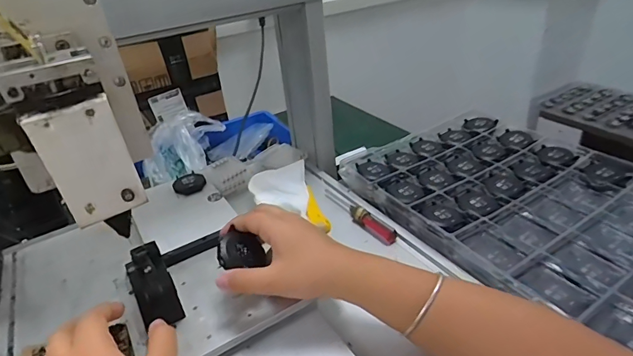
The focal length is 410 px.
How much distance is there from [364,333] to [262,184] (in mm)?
278

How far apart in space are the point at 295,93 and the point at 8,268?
0.462 meters

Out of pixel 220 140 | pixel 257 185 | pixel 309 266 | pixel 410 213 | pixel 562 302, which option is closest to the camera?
pixel 309 266

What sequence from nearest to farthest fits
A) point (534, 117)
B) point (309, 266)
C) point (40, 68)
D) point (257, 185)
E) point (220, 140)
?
point (40, 68)
point (309, 266)
point (257, 185)
point (220, 140)
point (534, 117)

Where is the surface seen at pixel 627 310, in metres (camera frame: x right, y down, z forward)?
(0.281, 0.120, 0.367)

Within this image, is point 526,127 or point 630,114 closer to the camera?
point 630,114

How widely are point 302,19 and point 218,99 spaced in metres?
0.482

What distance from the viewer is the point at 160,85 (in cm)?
90.0

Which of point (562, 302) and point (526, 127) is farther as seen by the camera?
point (526, 127)

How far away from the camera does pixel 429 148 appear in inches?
25.04

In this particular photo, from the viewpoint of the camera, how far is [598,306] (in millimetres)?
379

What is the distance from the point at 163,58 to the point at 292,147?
0.394m

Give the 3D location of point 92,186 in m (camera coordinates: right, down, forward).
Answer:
(-0.168, 0.006, 0.306)

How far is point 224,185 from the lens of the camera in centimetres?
60.8

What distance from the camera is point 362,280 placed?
1.119 feet

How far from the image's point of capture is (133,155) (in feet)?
1.303

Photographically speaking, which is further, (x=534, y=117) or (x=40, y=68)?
(x=534, y=117)

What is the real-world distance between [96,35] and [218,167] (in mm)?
321

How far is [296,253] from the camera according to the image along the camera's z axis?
35.3 centimetres

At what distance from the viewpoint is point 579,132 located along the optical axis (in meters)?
1.053

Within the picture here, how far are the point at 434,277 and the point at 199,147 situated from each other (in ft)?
2.176

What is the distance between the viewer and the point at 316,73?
0.581 m

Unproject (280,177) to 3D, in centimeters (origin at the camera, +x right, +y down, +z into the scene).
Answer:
(-5.4, 0.0, 60.9)
